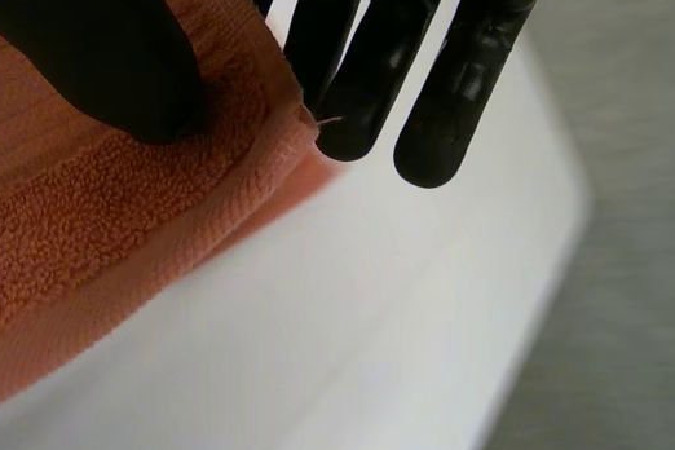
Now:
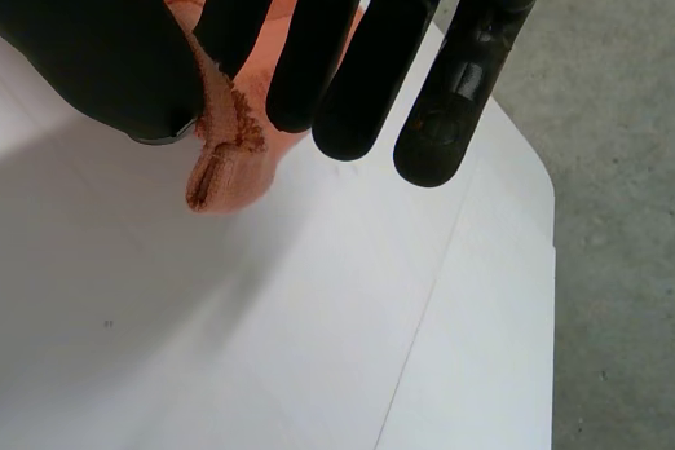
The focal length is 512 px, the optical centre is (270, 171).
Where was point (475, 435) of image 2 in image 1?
[404, 415]
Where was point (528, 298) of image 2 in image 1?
[504, 313]
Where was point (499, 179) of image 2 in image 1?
[519, 196]
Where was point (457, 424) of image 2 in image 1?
[390, 402]
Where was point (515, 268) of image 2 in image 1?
[502, 283]
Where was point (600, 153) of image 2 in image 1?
[637, 194]
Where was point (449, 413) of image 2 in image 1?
[386, 391]
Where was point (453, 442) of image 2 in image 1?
[381, 415]
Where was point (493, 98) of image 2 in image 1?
[546, 114]
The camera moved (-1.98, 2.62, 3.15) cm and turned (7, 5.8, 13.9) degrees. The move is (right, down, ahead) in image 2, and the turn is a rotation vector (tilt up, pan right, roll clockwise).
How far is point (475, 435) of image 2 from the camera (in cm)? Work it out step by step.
Match in image 1: (404, 415)
Lens distortion: small
Without the rotation = (404, 415) rotated by (-7, -5.8, -13.9) degrees = (421, 452)
Parallax in x = 421 - 475 = -54 px
Pixels from centre = 421 - 270 = 151 px
Depth = (focal length · move right - pixels from centre · move ahead) / parallax = (512 · (-1.98) - 151 · 3.15) / (-54) = (-1013.76 - 475.65) / (-54) = -1489.41 / (-54) = 27.6 cm
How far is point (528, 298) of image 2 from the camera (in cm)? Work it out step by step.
Match in image 1: (504, 313)
Lens distortion: small
Without the rotation = (504, 313) rotated by (-7, -5.8, -13.9) degrees = (485, 320)
Parallax in x = 485 - 528 = -43 px
Pixels from centre = 485 - 270 = 215 px
Depth = (focal length · move right - pixels from centre · move ahead) / parallax = (512 · (-1.98) - 215 · 3.15) / (-43) = (-1013.76 - 677.25) / (-43) = -1691.01 / (-43) = 39.3 cm
